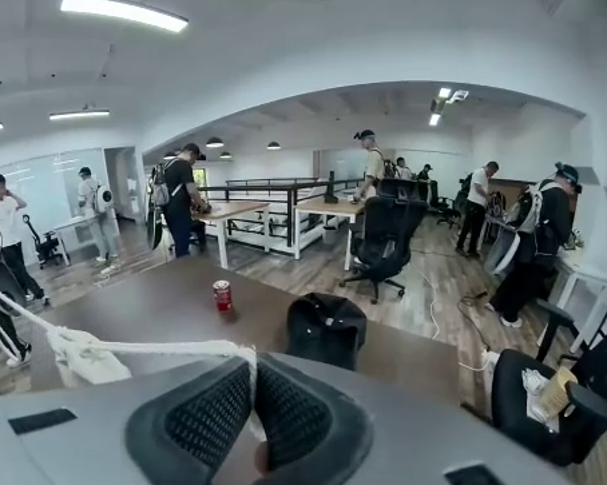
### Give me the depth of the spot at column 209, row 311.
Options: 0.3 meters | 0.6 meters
0.6 meters

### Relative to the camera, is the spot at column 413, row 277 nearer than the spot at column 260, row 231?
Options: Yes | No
Yes

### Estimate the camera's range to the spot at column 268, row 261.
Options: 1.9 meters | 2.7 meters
2.7 meters

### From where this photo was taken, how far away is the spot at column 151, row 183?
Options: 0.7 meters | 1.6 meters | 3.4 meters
1.6 meters

